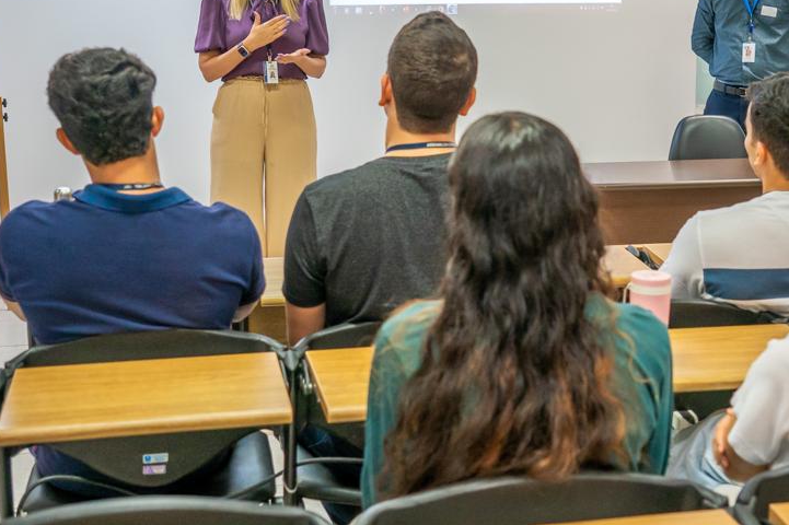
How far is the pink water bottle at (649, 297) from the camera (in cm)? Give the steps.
Edge pixels: (665, 272), (665, 325)
True size: about 10.2 cm
Apparent size = 325 - 272 = 53 px
Focal length: about 980 px
Depth = focal length * true size / apparent size = 980 * 10.2 / 53 = 188.6 cm
